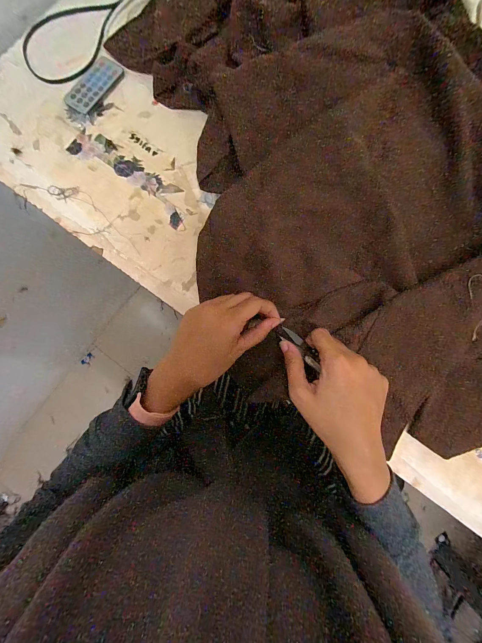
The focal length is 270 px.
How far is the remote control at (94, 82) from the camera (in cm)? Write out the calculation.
Edges: (116, 63), (71, 110)
Actual size across the line of sight: about 8.8 cm
Apparent size = sqrt((116 - 71)^2 + (110 - 63)^2) = 65 px
Distance from the camera = focal length * actual size / apparent size = 270 * 8.8 / 65 = 36.6 cm
